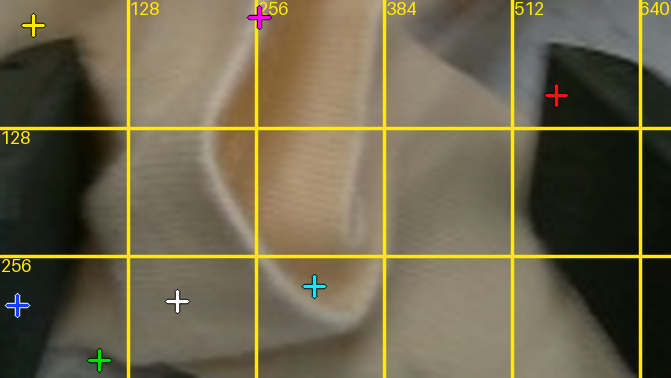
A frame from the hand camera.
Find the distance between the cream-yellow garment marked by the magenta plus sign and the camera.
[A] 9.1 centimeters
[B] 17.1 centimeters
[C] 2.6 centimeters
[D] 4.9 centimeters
A

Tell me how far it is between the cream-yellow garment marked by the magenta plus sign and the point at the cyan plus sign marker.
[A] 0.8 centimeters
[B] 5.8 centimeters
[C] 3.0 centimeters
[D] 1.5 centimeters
C

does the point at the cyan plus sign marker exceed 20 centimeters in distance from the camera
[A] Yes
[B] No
B

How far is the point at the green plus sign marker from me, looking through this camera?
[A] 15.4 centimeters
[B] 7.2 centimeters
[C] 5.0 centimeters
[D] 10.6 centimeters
D

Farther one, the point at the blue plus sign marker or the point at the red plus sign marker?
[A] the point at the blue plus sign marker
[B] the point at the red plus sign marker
B

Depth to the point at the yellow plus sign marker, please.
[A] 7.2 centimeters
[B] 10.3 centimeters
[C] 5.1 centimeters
B

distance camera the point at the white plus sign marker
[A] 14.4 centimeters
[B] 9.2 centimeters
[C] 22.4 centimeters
B

